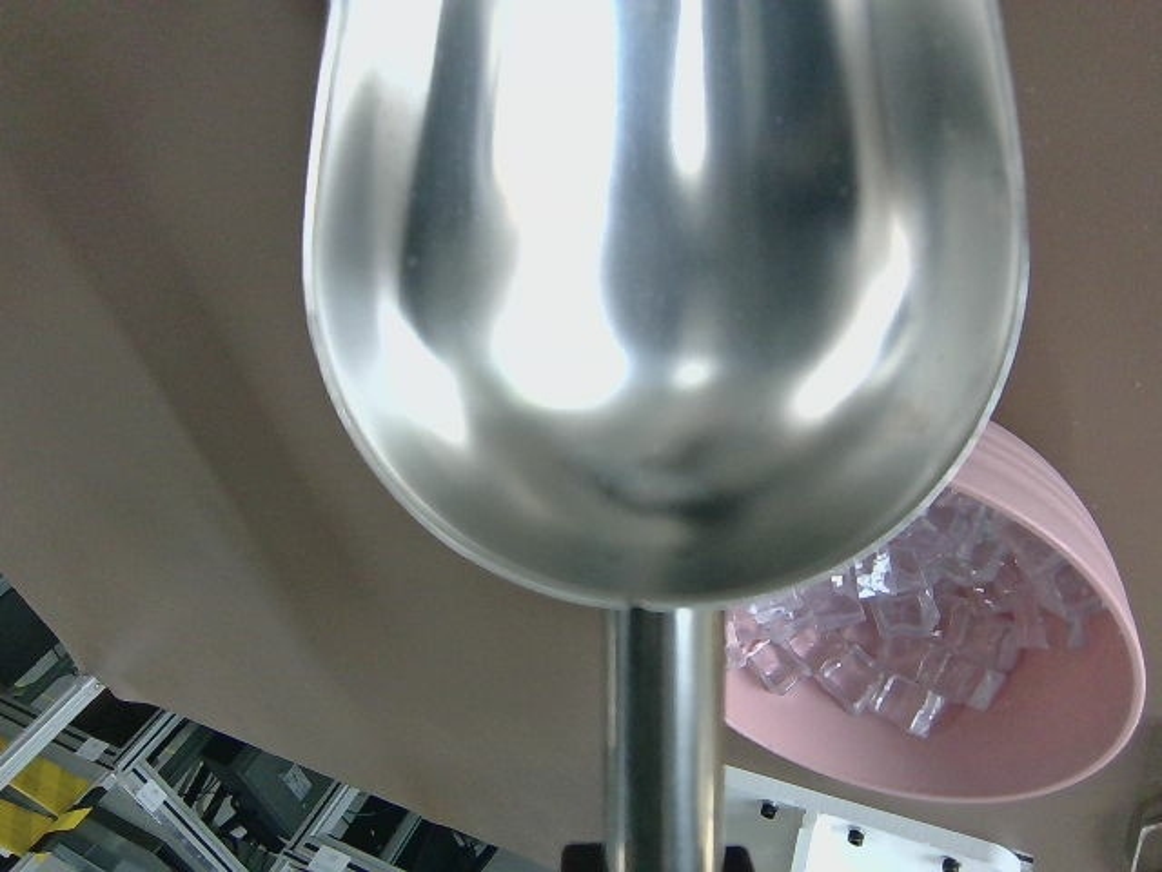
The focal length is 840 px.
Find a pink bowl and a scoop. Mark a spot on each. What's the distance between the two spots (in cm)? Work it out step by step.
Pink bowl: at (1066, 713), depth ≈ 33.1 cm
Scoop: at (663, 271), depth ≈ 14.8 cm
Difference across the image ≈ 22.5 cm
Depth difference = 33.1 - 14.8 = 18.3 cm
Total distance = sqrt(difference across the image^2 + depth difference^2) = sqrt(22.5^2 + 18.3^2) = 29.0 cm
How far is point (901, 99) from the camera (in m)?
0.14
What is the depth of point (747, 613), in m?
0.39
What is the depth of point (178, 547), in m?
0.83
